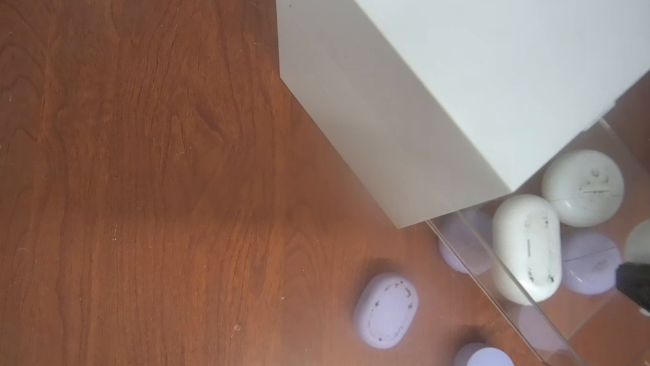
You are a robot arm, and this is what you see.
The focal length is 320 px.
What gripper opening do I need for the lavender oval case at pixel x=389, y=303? 0.042 meters
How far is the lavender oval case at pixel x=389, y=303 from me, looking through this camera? 0.248 meters
